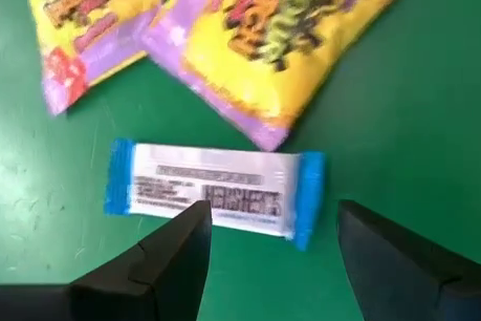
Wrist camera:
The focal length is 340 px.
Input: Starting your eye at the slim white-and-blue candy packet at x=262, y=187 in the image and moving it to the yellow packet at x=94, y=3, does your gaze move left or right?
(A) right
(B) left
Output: B
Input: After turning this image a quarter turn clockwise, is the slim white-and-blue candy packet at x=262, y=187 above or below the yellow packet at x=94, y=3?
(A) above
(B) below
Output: B
